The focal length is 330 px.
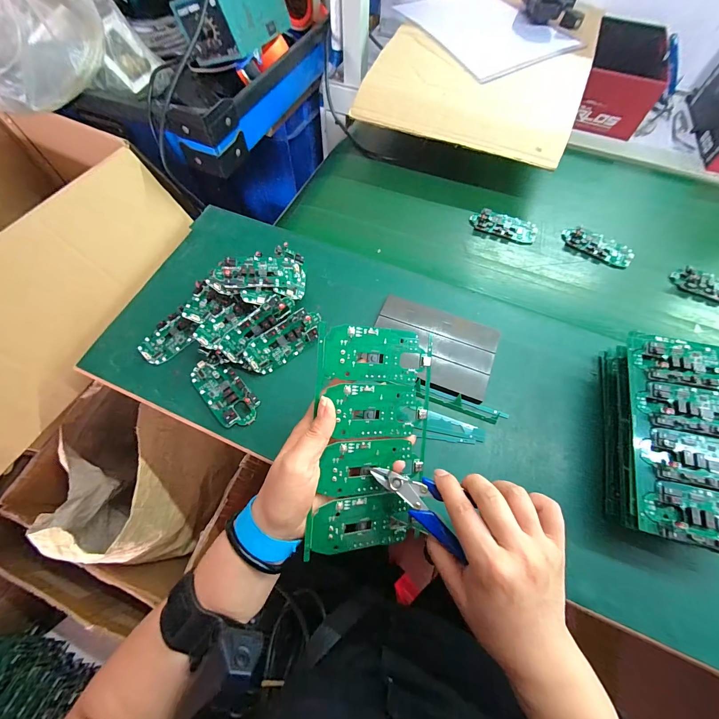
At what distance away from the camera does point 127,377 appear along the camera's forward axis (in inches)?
15.64

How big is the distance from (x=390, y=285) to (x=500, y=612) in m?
0.36

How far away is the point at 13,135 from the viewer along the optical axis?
602mm

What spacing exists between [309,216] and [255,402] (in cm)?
32.5

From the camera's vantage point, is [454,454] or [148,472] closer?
[454,454]

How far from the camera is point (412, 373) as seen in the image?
0.969 ft

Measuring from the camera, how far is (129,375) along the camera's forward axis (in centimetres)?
39.8

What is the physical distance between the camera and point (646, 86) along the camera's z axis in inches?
21.19

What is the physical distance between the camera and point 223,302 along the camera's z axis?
1.337 feet

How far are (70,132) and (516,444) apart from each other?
976mm

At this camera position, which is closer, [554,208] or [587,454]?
[587,454]

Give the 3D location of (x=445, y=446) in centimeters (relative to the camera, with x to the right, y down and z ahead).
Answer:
(9.3, 9.5, 35.7)

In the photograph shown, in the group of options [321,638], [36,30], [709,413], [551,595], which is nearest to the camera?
[551,595]

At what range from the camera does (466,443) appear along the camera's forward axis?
0.36 metres

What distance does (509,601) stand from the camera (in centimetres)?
20.8

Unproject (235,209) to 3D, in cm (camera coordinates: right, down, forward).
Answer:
(-34.9, -42.4, 92.3)

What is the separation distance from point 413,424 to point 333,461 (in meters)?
0.08

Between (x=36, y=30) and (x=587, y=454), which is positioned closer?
(x=587, y=454)

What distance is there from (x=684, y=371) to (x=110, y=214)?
707 mm

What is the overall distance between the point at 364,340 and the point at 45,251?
43.5 cm

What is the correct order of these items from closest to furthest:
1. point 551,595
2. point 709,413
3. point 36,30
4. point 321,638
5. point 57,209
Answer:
point 551,595 → point 709,413 → point 321,638 → point 57,209 → point 36,30

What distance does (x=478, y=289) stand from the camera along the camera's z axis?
0.45 m

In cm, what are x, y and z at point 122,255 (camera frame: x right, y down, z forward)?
(-34.0, -15.0, 47.2)
